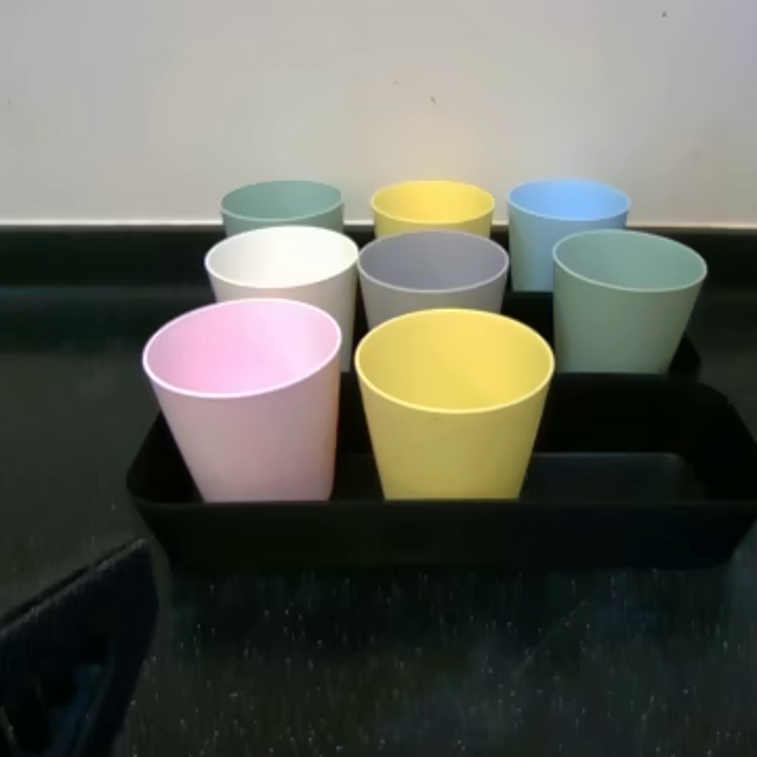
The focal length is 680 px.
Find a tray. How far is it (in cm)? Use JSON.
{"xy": [652, 480], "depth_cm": 33.6}
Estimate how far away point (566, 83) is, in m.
0.429
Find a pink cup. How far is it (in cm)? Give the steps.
Position in the image: (240, 356)
Edges: (242, 301), (242, 499)
Size in the image = 499 - 301 = 198 px
Actual size: about 8.2 cm
Depth = focal length * actual size / size in the image = 680 * 8.2 / 198 = 28.2 cm
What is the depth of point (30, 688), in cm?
7.2
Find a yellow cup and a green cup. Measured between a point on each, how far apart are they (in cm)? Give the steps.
Yellow cup: at (455, 366), depth: about 29.7 cm
Green cup: at (648, 272), depth: about 36.2 cm
Difference across the image: about 11.6 cm
Depth difference = 36.2 - 29.7 = 6.5 cm
Total distance = sqrt(difference across the image^2 + depth difference^2) = sqrt(11.6^2 + 6.5^2) = 13.3 cm
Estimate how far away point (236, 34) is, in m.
0.412
